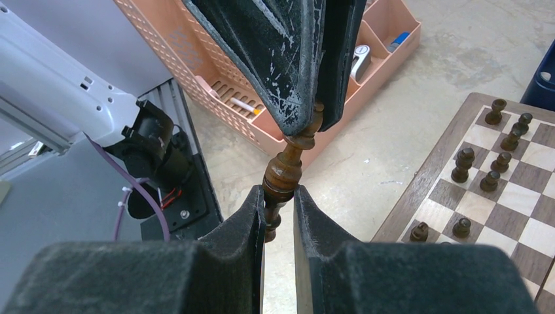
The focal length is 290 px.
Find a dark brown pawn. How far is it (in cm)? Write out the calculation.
Pixel: (494, 117)
Edges: (490, 124), (502, 99)
Apparent size = √((502 − 490)² + (124 − 99)²) = 28 px
True size ≈ 3.2 cm
Depth = focal length × true size ÷ apparent size = 290 × 3.2 ÷ 28 = 33.1 cm
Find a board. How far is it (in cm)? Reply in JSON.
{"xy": [509, 212], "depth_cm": 29.4}
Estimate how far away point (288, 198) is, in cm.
13.4
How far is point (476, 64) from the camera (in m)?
0.437
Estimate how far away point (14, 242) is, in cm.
53.8
